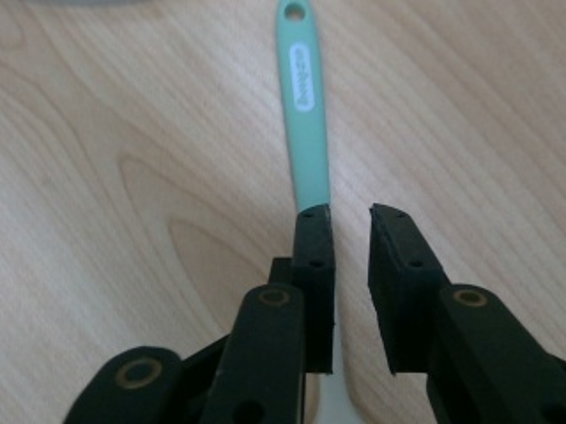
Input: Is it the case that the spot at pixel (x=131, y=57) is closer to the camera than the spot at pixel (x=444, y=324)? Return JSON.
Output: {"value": false}
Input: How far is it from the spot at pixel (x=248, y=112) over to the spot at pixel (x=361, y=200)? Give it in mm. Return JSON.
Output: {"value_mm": 53}
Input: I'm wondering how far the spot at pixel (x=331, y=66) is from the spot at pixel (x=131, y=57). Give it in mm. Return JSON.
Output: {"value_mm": 73}
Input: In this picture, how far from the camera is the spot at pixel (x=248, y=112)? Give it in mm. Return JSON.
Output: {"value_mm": 144}
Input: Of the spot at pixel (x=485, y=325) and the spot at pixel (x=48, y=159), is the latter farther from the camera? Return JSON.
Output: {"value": true}
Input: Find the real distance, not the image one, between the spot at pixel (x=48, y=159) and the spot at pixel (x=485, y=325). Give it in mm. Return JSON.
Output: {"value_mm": 149}
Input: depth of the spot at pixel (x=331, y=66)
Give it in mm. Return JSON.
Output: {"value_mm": 144}
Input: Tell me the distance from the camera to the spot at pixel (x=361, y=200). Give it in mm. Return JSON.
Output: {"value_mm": 142}
